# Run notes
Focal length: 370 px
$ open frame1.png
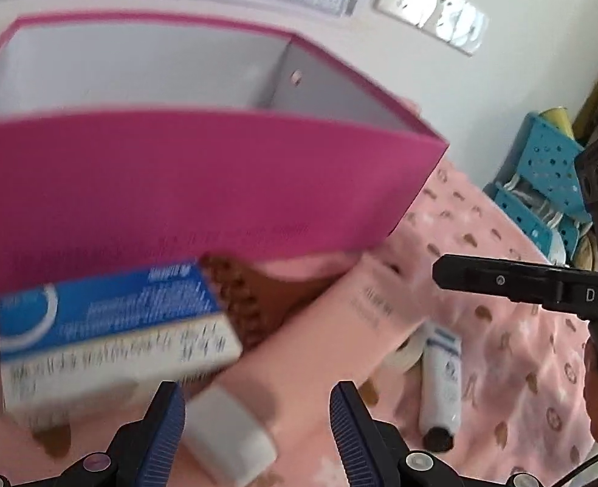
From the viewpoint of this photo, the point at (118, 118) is 5.1 inches away.
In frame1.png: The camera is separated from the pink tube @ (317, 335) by 6.9 inches.
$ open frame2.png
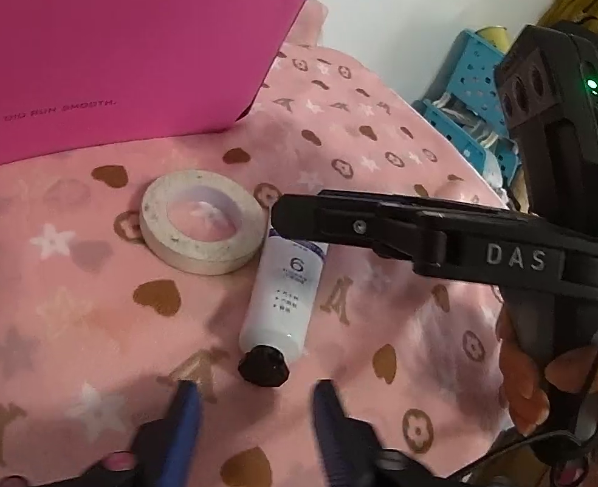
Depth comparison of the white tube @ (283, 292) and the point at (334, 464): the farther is the white tube @ (283, 292).
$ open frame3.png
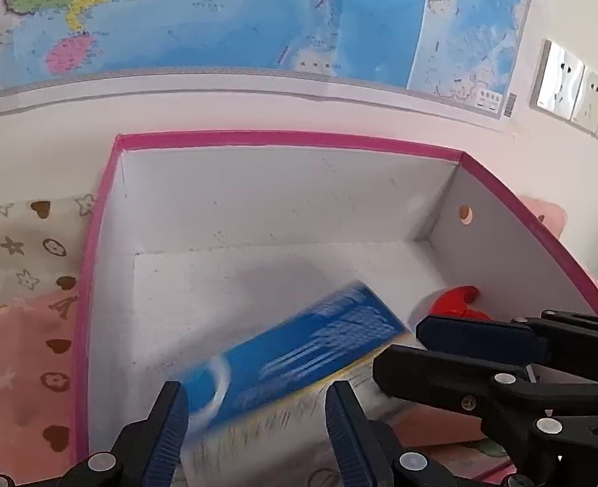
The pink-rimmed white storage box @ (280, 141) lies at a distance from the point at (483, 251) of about 7.7 inches.
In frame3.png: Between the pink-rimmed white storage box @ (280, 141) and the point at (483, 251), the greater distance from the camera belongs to the point at (483, 251).
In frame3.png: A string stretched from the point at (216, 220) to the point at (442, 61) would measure 9.8 inches.
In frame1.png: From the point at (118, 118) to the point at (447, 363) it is 8.6 inches.
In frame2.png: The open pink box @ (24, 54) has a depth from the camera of 4.5 inches.
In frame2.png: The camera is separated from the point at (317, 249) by 7.1 inches.
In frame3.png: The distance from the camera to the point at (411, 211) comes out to 13.5 inches.
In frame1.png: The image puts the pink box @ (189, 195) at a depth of 6.9 inches.
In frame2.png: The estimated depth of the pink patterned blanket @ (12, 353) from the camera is 3.9 inches.
